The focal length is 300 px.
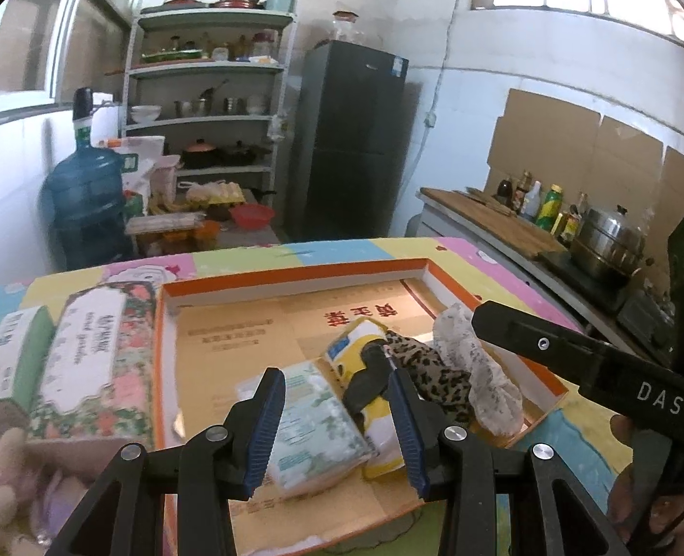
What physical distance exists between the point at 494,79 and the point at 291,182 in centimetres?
153.7

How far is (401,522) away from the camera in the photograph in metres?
0.130

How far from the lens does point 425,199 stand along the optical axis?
1.170 meters

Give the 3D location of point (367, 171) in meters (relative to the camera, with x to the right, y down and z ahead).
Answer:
(0.172, -0.728, 1.953)

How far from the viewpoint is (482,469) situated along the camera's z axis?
0.058m

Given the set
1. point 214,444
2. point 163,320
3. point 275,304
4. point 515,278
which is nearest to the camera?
point 214,444

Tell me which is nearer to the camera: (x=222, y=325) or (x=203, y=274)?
(x=222, y=325)

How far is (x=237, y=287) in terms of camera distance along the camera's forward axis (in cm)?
26.8

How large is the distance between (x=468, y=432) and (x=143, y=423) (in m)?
0.145

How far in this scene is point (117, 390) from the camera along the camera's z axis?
0.378ft

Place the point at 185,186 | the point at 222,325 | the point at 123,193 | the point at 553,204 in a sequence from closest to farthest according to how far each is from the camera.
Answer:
the point at 222,325 → the point at 123,193 → the point at 553,204 → the point at 185,186

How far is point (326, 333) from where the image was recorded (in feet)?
0.857

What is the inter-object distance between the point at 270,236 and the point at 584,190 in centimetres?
135.4

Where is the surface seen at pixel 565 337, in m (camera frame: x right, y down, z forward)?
(0.094, 0.023, 0.098)

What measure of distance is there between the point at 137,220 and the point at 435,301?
0.932 metres

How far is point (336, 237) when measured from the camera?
2127 mm

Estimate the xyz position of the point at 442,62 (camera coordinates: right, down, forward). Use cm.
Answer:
(66.5, -144.6, 154.0)

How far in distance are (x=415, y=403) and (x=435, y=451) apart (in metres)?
0.023

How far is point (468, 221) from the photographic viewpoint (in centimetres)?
97.5

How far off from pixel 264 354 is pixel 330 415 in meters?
0.089

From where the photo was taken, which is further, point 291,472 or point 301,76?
point 301,76

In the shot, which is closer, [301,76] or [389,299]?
[389,299]

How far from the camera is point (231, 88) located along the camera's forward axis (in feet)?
5.493
